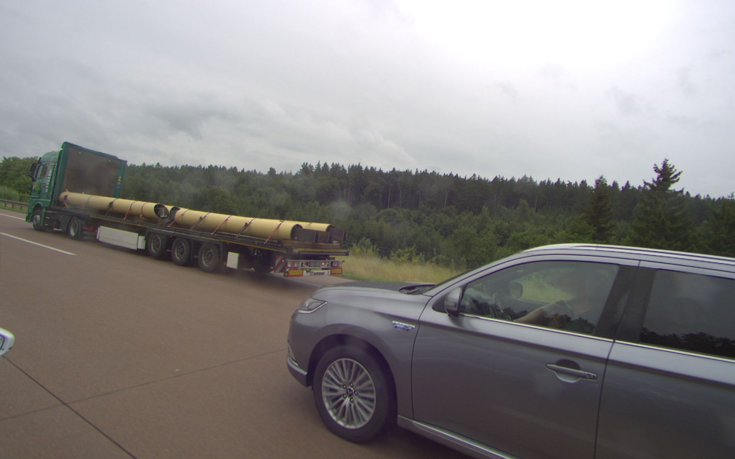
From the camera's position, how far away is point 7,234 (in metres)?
14.0

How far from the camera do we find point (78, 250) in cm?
1221

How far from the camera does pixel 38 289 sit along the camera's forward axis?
20.6ft

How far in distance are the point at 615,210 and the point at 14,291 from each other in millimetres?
47553

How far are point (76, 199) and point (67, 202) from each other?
0.44 m

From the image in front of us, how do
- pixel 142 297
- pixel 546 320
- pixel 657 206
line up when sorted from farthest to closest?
1. pixel 657 206
2. pixel 142 297
3. pixel 546 320

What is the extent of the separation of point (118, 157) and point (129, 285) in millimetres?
12219

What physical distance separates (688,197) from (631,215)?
456 cm

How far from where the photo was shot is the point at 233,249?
10134 millimetres

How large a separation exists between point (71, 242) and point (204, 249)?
732 cm

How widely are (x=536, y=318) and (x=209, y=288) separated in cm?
732

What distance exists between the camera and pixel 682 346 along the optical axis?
8.31 feet

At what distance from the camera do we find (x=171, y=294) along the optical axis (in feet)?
23.8

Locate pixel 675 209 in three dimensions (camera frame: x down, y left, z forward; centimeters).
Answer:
(-273, -2815, 3467)

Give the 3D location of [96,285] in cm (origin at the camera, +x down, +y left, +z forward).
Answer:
(85, 522, 723)

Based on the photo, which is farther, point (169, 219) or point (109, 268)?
point (169, 219)

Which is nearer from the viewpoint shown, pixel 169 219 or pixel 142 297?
pixel 142 297

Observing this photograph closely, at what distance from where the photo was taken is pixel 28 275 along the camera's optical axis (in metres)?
7.25

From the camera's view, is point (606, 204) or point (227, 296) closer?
point (227, 296)

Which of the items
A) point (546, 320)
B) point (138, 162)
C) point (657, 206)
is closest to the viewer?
point (546, 320)

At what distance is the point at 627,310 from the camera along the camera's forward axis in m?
2.10

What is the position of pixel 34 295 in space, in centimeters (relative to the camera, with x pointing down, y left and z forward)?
(82, 515, 581)

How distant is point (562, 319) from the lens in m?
2.66
